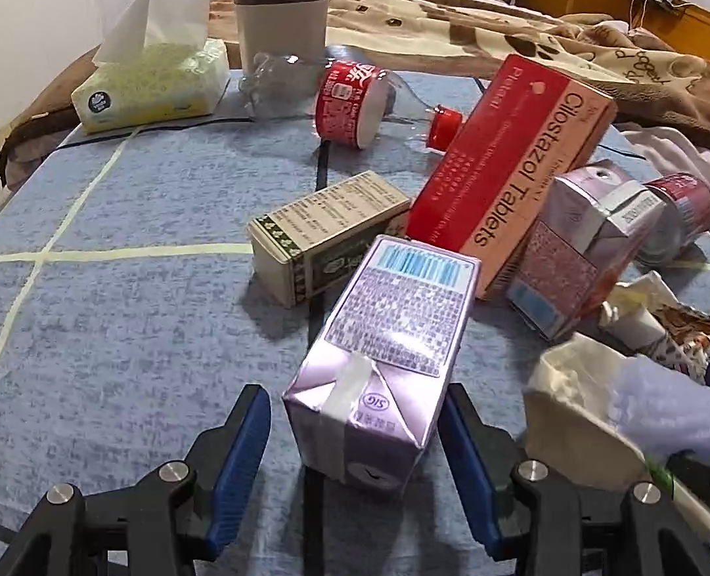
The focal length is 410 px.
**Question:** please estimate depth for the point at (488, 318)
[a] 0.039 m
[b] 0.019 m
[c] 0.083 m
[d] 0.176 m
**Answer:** [d]

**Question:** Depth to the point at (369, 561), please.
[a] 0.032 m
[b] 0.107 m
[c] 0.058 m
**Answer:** [b]

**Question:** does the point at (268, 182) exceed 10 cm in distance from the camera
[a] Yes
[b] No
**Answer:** [a]

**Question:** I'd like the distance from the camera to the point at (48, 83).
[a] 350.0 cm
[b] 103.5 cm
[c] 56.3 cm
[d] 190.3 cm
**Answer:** [b]

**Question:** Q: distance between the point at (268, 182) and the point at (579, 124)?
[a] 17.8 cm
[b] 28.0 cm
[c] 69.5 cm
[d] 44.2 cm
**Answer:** [a]

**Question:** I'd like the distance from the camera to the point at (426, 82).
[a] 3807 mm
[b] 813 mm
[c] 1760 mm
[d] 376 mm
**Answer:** [d]

